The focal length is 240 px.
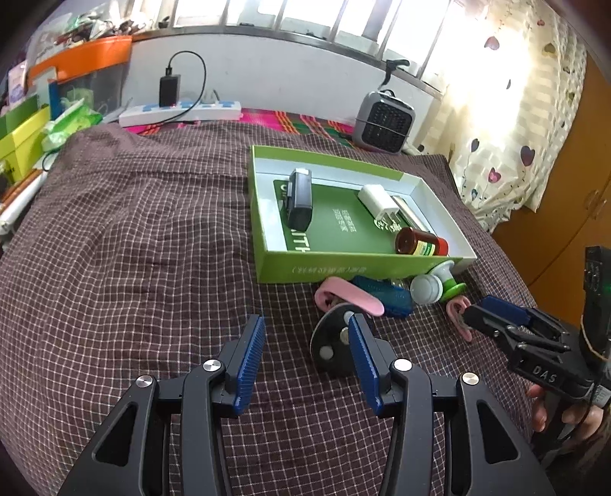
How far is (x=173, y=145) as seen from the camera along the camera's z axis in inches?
9.95

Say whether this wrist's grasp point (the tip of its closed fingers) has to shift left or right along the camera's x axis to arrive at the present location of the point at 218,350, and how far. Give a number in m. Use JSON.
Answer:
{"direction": "left", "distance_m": 0.051}

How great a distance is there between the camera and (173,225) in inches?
6.86

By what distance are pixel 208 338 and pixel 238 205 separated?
0.125m

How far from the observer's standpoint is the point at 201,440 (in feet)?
0.138

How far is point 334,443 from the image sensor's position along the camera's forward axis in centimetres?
10.5

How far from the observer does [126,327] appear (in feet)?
0.372

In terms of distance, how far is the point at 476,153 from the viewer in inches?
19.07

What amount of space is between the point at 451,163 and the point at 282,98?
499 mm

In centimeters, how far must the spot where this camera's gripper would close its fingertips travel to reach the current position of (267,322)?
3.0

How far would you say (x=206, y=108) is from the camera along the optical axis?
0.348 meters

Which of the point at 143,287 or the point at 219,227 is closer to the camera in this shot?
the point at 143,287

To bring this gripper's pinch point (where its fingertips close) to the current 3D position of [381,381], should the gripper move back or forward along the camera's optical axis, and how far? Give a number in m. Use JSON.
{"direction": "back", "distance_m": 0.061}

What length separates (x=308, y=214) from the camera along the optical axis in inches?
7.51

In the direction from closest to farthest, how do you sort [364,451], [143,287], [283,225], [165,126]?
[364,451]
[143,287]
[283,225]
[165,126]

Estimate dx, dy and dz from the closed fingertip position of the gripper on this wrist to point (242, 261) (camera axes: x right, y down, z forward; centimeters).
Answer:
(-4.6, -3.3, 3.9)

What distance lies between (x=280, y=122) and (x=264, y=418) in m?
0.493

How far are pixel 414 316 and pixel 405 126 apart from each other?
15.84 inches

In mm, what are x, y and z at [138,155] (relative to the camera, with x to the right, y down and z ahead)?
(-196, -122, 205)

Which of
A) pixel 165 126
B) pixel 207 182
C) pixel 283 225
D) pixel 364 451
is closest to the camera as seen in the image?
pixel 364 451

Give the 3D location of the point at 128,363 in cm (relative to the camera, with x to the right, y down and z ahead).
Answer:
(-10.3, 6.1, 9.9)

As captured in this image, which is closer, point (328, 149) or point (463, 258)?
point (463, 258)

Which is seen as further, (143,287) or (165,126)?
(165,126)

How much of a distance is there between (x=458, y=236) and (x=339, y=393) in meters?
0.232

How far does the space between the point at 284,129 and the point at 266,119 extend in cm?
6.5

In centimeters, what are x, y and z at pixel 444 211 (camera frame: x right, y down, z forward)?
(18.2, -6.2, 26.4)

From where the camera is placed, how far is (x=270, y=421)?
0.351ft
